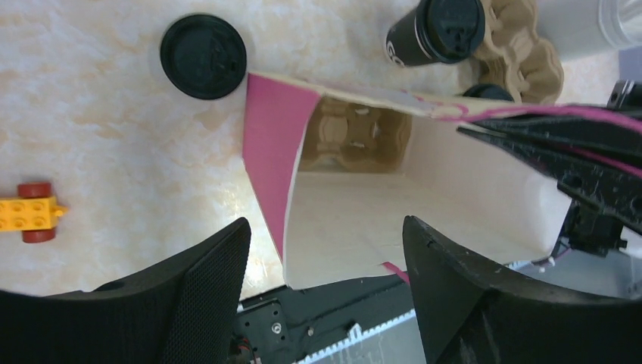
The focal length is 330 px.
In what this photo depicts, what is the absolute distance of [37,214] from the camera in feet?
1.092

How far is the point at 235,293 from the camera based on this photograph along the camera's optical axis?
0.411 ft

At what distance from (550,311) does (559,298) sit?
1.1cm

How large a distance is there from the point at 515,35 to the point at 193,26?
0.429 metres

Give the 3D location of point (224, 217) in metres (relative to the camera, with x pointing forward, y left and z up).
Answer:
(0.424, 0.132, -0.046)

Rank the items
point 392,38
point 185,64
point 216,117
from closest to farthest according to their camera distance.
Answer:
point 185,64, point 216,117, point 392,38

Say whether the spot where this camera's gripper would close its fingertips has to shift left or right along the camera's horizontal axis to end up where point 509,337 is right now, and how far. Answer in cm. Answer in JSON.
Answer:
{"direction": "right", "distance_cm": 3.5}

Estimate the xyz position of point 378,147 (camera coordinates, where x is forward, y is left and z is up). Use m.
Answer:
(0.463, -0.074, 0.049)

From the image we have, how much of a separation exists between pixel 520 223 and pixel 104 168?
0.439 m

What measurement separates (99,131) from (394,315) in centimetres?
48.4

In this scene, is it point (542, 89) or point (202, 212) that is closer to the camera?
point (202, 212)

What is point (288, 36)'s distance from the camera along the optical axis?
1.392 feet

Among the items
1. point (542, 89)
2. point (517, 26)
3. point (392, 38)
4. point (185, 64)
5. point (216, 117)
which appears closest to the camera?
point (185, 64)

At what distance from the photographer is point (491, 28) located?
489 millimetres

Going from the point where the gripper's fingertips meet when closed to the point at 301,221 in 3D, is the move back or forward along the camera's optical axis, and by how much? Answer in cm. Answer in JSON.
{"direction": "forward", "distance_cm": 14.2}

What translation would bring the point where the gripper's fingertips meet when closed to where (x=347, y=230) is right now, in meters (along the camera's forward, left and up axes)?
(0.141, -0.018, -0.023)

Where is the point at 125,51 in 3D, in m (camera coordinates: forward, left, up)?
(0.365, 0.227, 0.147)

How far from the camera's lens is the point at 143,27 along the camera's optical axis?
36.8cm

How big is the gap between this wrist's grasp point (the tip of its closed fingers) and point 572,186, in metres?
0.139

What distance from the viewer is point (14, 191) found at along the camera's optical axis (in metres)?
0.346

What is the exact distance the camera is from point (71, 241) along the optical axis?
0.370 meters

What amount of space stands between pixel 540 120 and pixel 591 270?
69.4cm

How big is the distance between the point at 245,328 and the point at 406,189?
28.5 centimetres

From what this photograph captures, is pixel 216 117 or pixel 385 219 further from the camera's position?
pixel 216 117

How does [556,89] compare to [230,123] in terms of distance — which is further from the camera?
[556,89]

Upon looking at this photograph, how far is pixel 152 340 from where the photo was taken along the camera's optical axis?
6.6 cm

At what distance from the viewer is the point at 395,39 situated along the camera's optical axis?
0.428m
